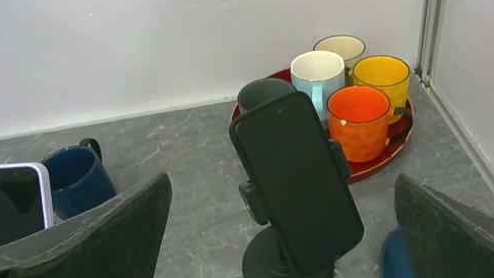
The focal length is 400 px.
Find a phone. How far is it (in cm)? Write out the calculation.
Location: (293, 167)
Opposite edges: (264, 105), (336, 259)
Span in the image = √((336 − 264)² + (259 − 105)²) = 170 px
True span ≈ 14.9 cm
Depth = focal length × true span / span in the image = 400 × 14.9 / 170 = 35.1 cm
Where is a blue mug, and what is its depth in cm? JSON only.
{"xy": [80, 182], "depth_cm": 52.3}
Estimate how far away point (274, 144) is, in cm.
32.3
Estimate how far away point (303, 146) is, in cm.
33.2
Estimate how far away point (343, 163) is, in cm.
34.4
